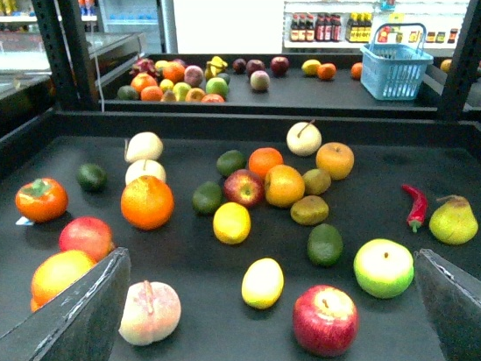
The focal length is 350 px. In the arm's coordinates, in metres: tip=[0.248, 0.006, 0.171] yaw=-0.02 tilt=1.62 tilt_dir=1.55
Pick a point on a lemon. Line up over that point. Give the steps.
Lemon: pixel (263, 284)
Where the gripper would land: below the picture
Error right in the picture ≈ 0.016 m
Error up in the picture ≈ 0.304 m
Picture right, in the arm's axes = (cos(yaw), sin(yaw)) = (cos(-0.02), sin(-0.02)) = (1.000, -0.020)
Picture up, in the arm's axes = (-sin(yaw), cos(yaw)) = (0.020, 1.000)
Move = error right * picture right + error up * picture up = 0.016 * (1.000, -0.020) + 0.304 * (0.020, 1.000) = (0.022, 0.304) m
New position = tip + move = (0.248, 0.006) + (0.022, 0.304) = (0.270, 0.310) m
Length of the move = sqrt(0.022^2 + 0.304^2) = 0.305 m
Lined up before moving (within 0.02 m)? 0.305 >= 0.02, so no
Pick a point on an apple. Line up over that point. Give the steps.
Apple: pixel (325, 321)
Where the gripper would land: below the picture
Error right in the picture ≈ 0.086 m
Error up in the picture ≈ 0.219 m
Picture right, in the arm's axes = (cos(yaw), sin(yaw)) = (cos(-0.02), sin(-0.02)) = (1.000, -0.020)
Picture up, in the arm's axes = (-sin(yaw), cos(yaw)) = (0.020, 1.000)
Move = error right * picture right + error up * picture up = 0.086 * (1.000, -0.020) + 0.219 * (0.020, 1.000) = (0.090, 0.217) m
New position = tip + move = (0.248, 0.006) + (0.090, 0.217) = (0.338, 0.223) m
Length of the move = sqrt(0.090^2 + 0.217^2) = 0.235 m
Lined up before moving (within 0.02 m)? 0.235 >= 0.02, so no
